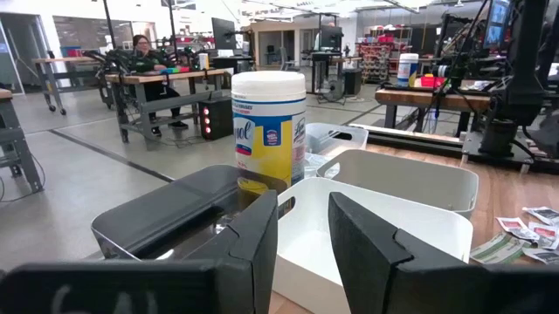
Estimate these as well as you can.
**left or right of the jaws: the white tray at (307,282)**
Right

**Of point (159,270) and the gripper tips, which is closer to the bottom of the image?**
Point (159,270)

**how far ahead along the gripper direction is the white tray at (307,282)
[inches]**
About 4.4 inches

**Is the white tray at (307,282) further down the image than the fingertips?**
Yes

